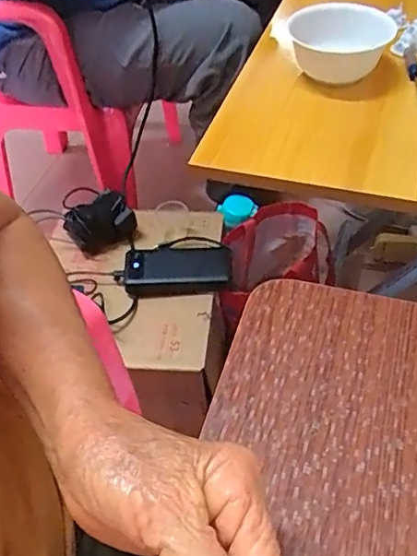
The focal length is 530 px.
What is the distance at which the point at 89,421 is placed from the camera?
0.727ft

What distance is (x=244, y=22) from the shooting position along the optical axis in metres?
0.72

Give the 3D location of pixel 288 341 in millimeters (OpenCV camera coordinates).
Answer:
(51, 41, 334)

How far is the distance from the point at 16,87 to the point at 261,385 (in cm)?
82.1

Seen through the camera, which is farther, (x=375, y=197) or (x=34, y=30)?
(x=34, y=30)

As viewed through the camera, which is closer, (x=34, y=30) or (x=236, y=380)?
(x=236, y=380)

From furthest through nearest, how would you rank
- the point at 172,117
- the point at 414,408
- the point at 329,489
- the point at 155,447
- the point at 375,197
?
1. the point at 172,117
2. the point at 375,197
3. the point at 414,408
4. the point at 329,489
5. the point at 155,447

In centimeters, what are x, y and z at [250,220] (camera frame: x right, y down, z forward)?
(7.0, -9.3, 88.0)

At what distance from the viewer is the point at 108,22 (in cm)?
83.0

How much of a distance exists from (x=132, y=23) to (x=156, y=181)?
741 millimetres

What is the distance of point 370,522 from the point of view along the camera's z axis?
25.4 cm

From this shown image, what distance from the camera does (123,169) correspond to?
3.387ft

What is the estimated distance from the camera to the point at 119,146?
1.01 m

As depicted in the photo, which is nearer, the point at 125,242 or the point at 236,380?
the point at 236,380

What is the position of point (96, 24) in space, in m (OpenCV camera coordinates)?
(-0.169, -0.382, 0.839)

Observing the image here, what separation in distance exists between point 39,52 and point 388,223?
718 millimetres

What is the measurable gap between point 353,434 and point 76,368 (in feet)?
0.52

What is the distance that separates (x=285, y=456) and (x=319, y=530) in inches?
1.66

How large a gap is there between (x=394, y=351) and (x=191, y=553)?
0.20 m

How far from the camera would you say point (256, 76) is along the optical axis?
68.1 cm

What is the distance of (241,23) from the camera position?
72.2cm

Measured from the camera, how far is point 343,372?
0.32m

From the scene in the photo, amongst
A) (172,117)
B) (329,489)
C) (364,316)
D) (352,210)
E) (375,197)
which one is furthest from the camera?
(172,117)
